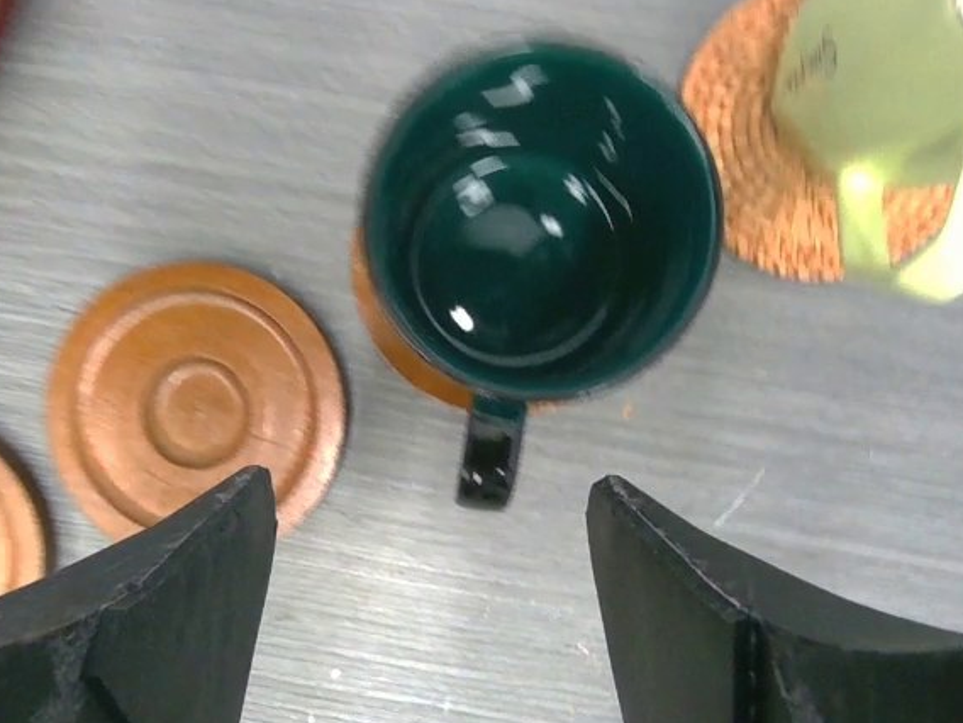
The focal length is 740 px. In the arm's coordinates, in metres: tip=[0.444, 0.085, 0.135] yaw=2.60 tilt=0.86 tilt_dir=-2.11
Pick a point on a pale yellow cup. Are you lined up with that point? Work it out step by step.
Pale yellow cup: at (921, 102)
Where the gripper would land if it went straight down: (436, 443)
Offset right in the picture ≈ 0.117 m
Offset up in the picture ≈ 0.088 m
Picture right, in the arm's axes = (cos(yaw), sin(yaw)) = (cos(2.60), sin(2.60)) = (-0.857, 0.516)
Picture up, in the arm's axes = (-sin(yaw), cos(yaw)) = (-0.516, -0.857)
Move = offset right × picture right + offset up × picture up = 0.117 × (-0.857, 0.516) + 0.088 × (-0.516, -0.857) = (-0.146, -0.015) m
Target = tip + move = (0.444, 0.085) + (-0.146, -0.015) = (0.298, 0.070) m
Length of the move = √((-0.146)² + (-0.015)²) = 0.147 m
Lined up (within 0.02 m)? 0.147 ≥ 0.02, so no
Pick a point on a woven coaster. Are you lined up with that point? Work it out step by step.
Woven coaster: at (751, 170)
Where the gripper would land if it went straight down: (436, 443)
Offset right in the picture ≈ 0.113 m
Offset up in the picture ≈ 0.099 m
Picture right, in the arm's axes = (cos(yaw), sin(yaw)) = (cos(2.60), sin(2.60)) = (-0.857, 0.516)
Picture up, in the arm's axes = (-sin(yaw), cos(yaw)) = (-0.516, -0.857)
Move = offset right × picture right + offset up × picture up = 0.113 × (-0.857, 0.516) + 0.099 × (-0.516, -0.857) = (-0.148, -0.027) m
Target = tip + move = (0.444, 0.085) + (-0.148, -0.027) = (0.296, 0.058) m
Length of the move = √((-0.148)² + (-0.027)²) = 0.150 m
Lined up (within 0.02 m)? 0.150 ≥ 0.02, so no
